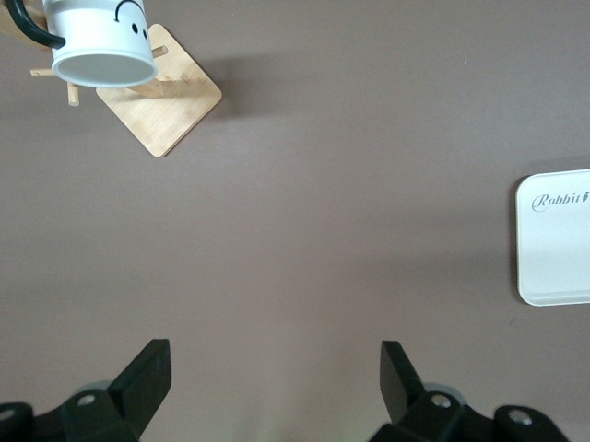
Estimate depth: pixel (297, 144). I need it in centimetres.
59.7 cm
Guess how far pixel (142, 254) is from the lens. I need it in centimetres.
64.4 cm
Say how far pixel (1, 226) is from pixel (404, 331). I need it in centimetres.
76.2 cm
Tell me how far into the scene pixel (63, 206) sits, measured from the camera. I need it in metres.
0.644 m
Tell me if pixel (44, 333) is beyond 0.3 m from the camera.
Yes
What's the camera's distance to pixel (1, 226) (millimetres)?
658 mm
